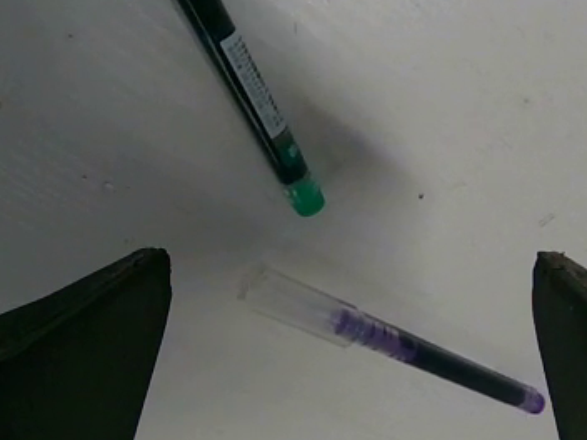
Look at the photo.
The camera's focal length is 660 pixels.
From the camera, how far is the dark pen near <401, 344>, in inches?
9 in.
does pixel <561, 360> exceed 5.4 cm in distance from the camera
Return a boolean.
True
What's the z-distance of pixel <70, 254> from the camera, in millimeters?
195 mm.
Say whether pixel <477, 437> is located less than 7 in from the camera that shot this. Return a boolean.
False
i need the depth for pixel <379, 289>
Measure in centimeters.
22 cm.
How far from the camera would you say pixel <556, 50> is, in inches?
7 in.
